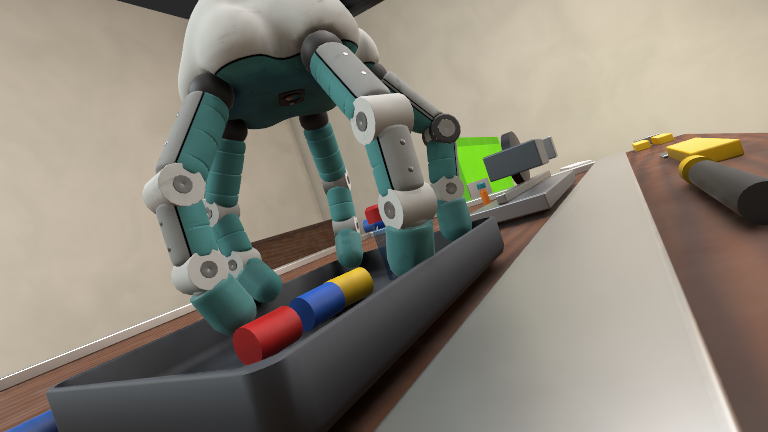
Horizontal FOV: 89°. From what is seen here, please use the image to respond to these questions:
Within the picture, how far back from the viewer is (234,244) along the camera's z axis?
0.229m

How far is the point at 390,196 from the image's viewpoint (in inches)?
5.59

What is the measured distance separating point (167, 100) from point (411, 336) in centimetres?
304.0

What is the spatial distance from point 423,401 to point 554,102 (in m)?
2.742

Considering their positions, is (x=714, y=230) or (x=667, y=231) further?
(x=667, y=231)

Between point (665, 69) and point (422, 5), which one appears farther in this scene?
point (422, 5)

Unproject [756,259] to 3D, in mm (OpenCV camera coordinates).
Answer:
(110, 13, 116)

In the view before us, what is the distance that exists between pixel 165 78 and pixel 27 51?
730 mm

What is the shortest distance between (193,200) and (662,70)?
271.9 centimetres

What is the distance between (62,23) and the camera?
2.250 m

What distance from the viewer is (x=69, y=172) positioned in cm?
207.7

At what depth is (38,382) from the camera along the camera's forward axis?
39.3 centimetres

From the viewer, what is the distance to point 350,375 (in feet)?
0.314

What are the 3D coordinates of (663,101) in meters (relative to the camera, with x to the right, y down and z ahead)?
(1.566, -0.641, 2.207)

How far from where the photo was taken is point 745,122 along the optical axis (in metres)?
2.051

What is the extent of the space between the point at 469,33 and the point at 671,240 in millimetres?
2839

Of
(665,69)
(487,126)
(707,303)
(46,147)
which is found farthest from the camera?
(487,126)

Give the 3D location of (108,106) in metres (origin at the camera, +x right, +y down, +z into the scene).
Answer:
(-1.630, -0.648, 2.331)

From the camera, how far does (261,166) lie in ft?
10.416

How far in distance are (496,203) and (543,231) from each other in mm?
215

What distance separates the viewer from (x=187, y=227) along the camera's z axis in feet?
0.488

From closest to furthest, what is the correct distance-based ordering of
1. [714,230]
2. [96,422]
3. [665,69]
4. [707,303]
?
1. [707,303]
2. [96,422]
3. [714,230]
4. [665,69]

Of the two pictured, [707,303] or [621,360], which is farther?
[707,303]
